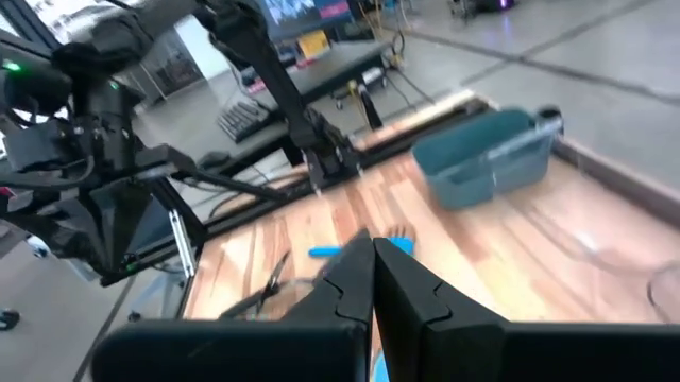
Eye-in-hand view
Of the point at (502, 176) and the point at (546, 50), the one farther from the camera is the point at (546, 50).
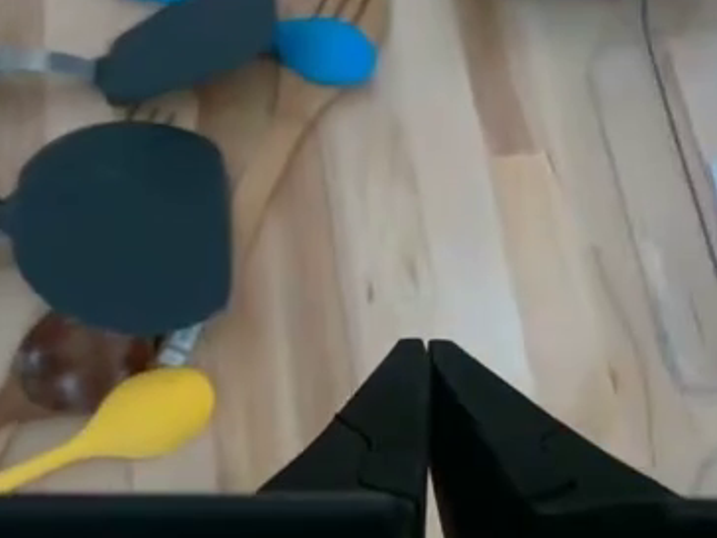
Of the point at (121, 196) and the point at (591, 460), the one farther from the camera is the point at (121, 196).
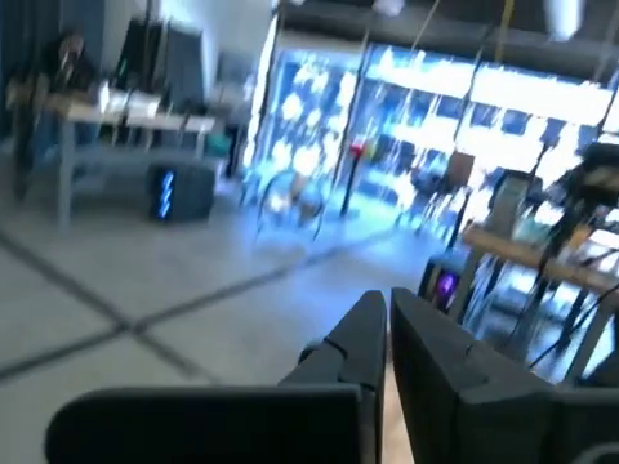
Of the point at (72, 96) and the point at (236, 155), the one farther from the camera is the point at (236, 155).
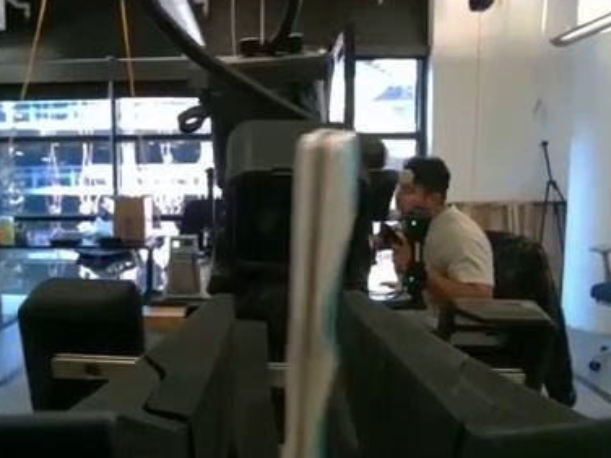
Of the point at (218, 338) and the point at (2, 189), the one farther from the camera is the point at (2, 189).
